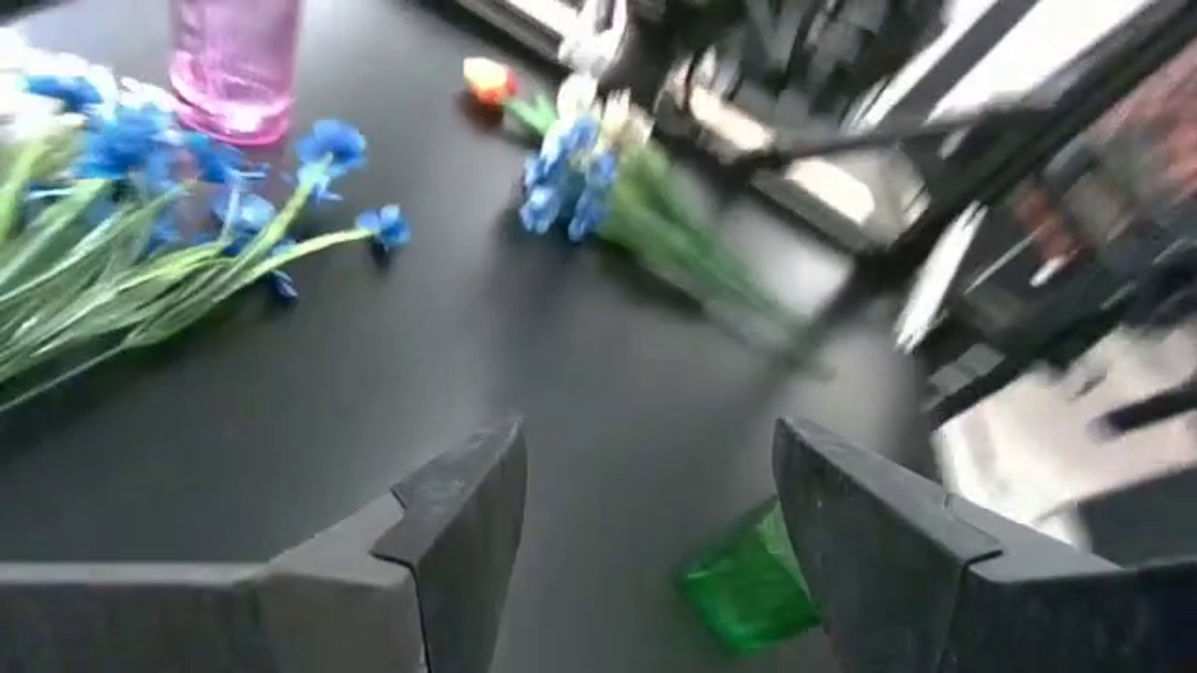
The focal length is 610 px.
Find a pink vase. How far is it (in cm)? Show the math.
Pixel: (234, 34)
Opposite edges: (171, 72), (294, 72)
Span in pixels = 294 - 171 = 123 px
Actual span ≈ 6.6 cm
Distance = focal length × actual span / span in pixels = 610 × 6.6 / 123 = 32.7 cm
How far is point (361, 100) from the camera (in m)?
0.437
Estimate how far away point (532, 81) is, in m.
0.571
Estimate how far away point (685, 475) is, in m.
0.367
